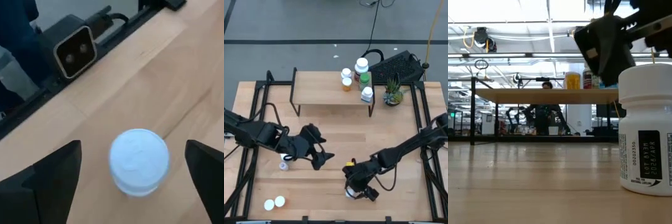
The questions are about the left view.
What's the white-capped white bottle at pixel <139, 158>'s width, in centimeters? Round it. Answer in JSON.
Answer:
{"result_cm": 3}
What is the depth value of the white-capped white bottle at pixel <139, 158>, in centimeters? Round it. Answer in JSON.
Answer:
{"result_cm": 11}
